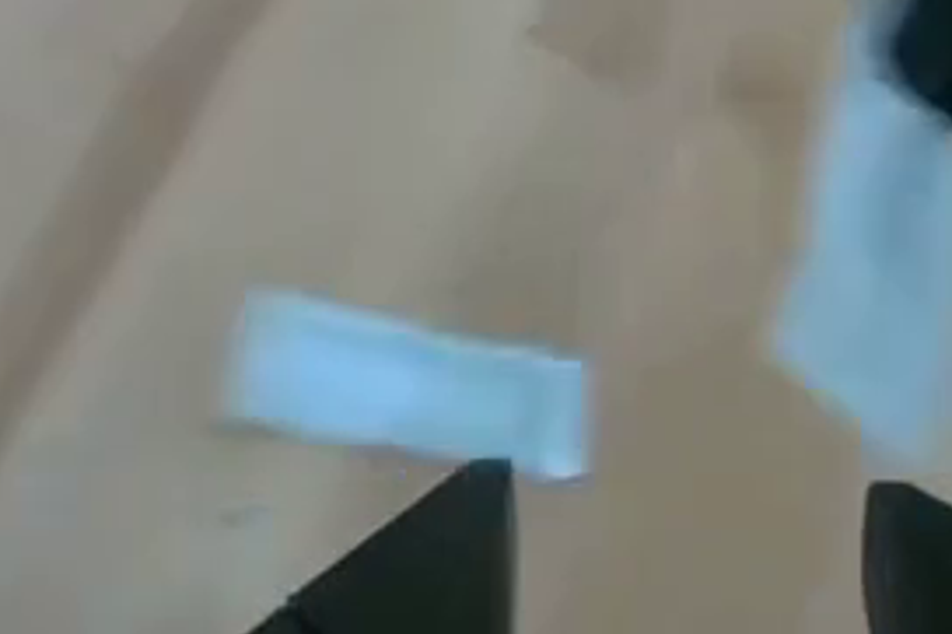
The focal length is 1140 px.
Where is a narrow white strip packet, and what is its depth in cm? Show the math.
Location: (351, 376)
Edge pixels: (232, 351), (590, 433)
Apparent size = √((590 − 232)² + (433 − 351)²) = 367 px
True size ≈ 6.3 cm
Depth = focal length × true size / apparent size = 1140 × 6.3 / 367 = 19.6 cm
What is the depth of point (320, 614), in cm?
7.5
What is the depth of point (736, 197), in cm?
23.6
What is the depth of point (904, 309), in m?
0.11
